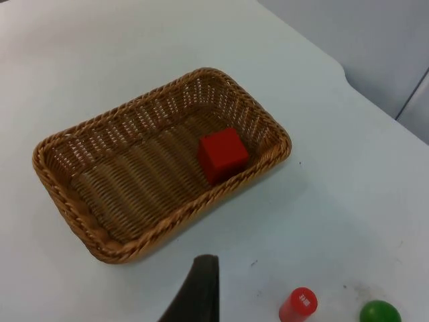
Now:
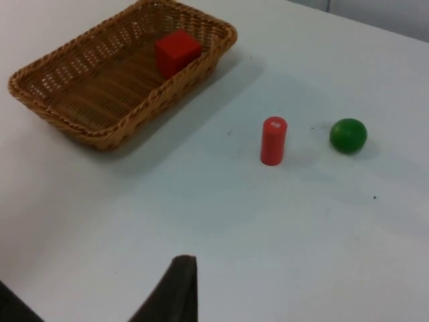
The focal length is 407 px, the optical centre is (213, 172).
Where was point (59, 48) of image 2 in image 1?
[98, 117]
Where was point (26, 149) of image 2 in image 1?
[37, 224]
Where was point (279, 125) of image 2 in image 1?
[309, 302]
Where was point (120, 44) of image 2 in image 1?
[165, 114]
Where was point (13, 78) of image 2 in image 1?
[41, 148]
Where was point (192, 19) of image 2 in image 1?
[247, 109]
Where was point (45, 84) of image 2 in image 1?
[75, 152]
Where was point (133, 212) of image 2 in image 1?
out of view
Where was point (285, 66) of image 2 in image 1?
[335, 185]
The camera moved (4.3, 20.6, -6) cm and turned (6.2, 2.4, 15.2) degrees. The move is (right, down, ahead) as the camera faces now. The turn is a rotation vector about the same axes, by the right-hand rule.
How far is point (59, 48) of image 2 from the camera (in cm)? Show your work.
In image 1: (98, 117)
Lens distortion: small
Without the rotation = (98, 117) rotated by (-6.2, -2.4, -15.2) degrees = (75, 195)
Disparity in y = 195 - 48 = 147 px
Pixels from centre = 195 - 172 = 23 px
Depth = (focal length * move down - pixels from centre * move ahead) / disparity = (407 * 20.6 - 23 * (-6)) / 147 = (8384.2 - (-138)) / 147 = 8522.2 / 147 = 58.0 cm
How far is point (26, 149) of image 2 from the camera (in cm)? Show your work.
In image 1: (37, 224)
Lens distortion: small
Without the rotation = (37, 224) rotated by (-6.2, -2.4, -15.2) degrees = (38, 320)
Disparity in y = 320 - 149 = 171 px
Pixels from centre = 320 - 172 = 148 px
Depth = (focal length * move down - pixels from centre * move ahead) / disparity = (407 * 20.6 - 148 * (-6)) / 171 = (8384.2 - (-888)) / 171 = 9272.2 / 171 = 54.2 cm
